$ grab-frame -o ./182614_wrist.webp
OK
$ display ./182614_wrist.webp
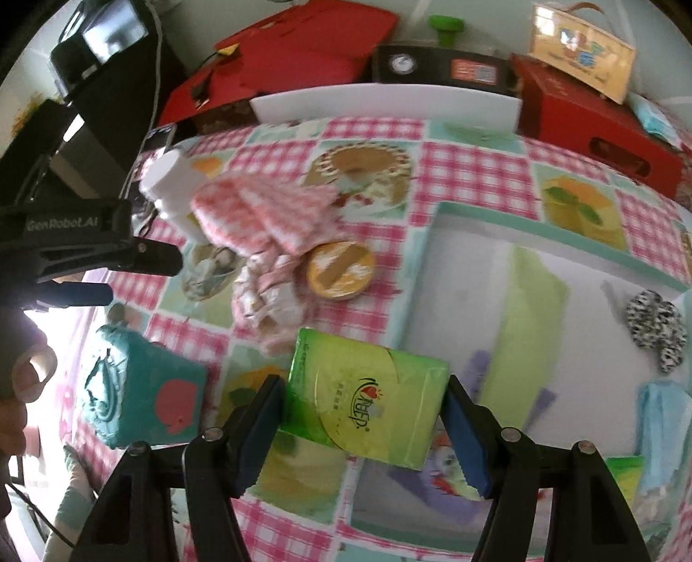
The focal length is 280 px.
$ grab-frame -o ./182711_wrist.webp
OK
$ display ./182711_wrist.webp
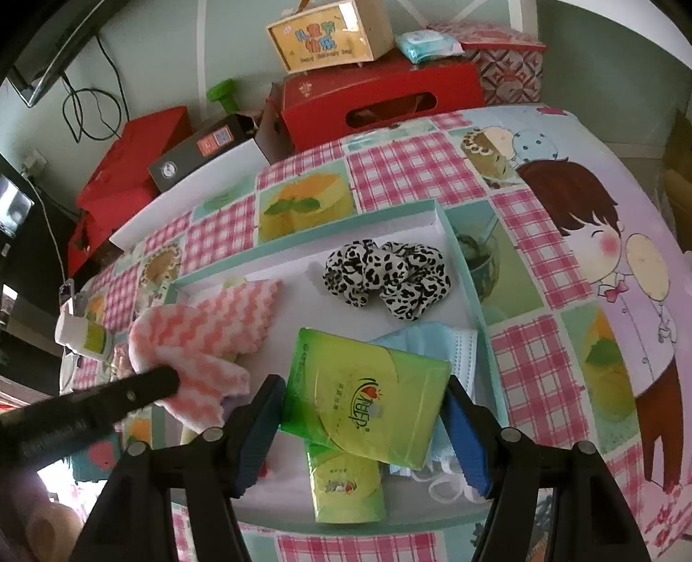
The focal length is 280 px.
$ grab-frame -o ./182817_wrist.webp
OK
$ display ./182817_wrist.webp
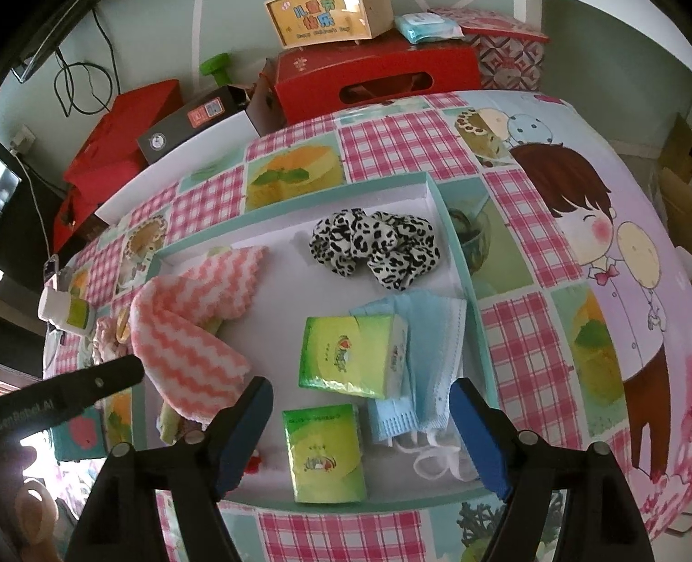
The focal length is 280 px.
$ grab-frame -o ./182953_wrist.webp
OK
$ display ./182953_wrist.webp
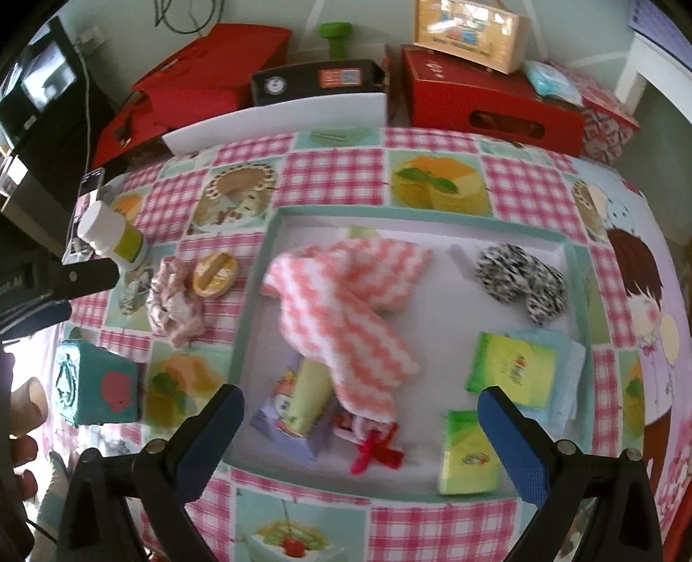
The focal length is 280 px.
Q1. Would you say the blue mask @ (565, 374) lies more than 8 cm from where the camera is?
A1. yep

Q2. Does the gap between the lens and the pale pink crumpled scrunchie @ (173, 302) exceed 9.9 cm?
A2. yep

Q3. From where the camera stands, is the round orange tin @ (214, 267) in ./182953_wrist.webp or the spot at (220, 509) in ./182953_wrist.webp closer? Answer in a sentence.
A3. Between the spot at (220, 509) in ./182953_wrist.webp and the round orange tin @ (214, 267) in ./182953_wrist.webp, the nearer to the camera turns out to be the spot at (220, 509) in ./182953_wrist.webp.

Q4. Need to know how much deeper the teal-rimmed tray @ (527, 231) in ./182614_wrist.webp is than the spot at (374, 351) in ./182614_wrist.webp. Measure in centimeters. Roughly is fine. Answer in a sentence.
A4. Taking the spot at (374, 351) in ./182614_wrist.webp as the reference, the teal-rimmed tray @ (527, 231) in ./182614_wrist.webp is farther away by 8 cm.

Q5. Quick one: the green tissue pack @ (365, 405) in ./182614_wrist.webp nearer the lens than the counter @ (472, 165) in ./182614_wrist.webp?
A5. yep

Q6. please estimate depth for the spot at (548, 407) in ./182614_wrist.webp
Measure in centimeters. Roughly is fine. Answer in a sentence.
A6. The estimated depth of the spot at (548, 407) in ./182614_wrist.webp from the camera is 14 cm.

